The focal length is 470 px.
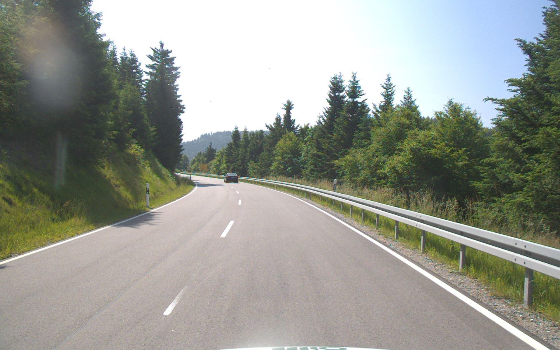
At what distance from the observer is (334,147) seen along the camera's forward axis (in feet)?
169

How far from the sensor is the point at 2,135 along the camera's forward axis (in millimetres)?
17631

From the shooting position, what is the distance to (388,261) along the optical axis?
8.43m

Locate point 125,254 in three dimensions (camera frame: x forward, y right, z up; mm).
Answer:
(8967, -3028, -1500)

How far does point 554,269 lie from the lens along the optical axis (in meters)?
5.24

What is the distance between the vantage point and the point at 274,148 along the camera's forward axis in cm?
7825

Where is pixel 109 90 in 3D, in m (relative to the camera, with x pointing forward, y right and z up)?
(22.12, -8.23, 3.65)

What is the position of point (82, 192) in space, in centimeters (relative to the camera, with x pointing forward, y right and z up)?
(1965, -844, -81)

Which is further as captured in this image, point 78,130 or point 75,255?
point 78,130

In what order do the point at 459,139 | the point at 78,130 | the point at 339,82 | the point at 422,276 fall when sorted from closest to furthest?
the point at 422,276, the point at 78,130, the point at 459,139, the point at 339,82

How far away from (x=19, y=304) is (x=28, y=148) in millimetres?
15541

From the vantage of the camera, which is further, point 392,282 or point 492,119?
point 492,119

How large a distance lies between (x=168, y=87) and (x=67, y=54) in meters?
42.9

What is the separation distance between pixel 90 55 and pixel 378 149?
2220 centimetres

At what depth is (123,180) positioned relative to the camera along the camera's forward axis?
27.5 meters

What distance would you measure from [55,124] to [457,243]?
60.3ft

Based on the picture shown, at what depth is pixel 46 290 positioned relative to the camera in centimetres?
632

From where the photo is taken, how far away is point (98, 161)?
23937mm

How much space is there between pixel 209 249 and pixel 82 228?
5.99 m

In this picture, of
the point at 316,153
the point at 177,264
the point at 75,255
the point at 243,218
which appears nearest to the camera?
the point at 177,264

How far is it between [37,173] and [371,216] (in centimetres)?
1252

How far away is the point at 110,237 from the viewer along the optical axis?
1161 centimetres

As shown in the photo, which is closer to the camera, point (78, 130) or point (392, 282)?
point (392, 282)
